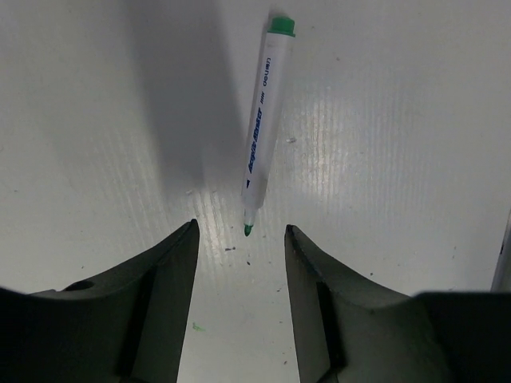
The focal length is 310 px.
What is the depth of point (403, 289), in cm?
21.7
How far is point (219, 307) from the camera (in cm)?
20.7
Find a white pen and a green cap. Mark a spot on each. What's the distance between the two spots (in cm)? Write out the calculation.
White pen: pixel (267, 105), depth ≈ 15.0 cm
Green cap: pixel (283, 25), depth ≈ 13.7 cm
Offset in the image plane ≈ 3.3 cm
Depth offset = 15.0 - 13.7 = 1.3 cm
Total distance = √(offset in the image plane² + depth offset²) = √(3.3² + 1.3²) = 3.5 cm
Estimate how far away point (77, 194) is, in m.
0.164
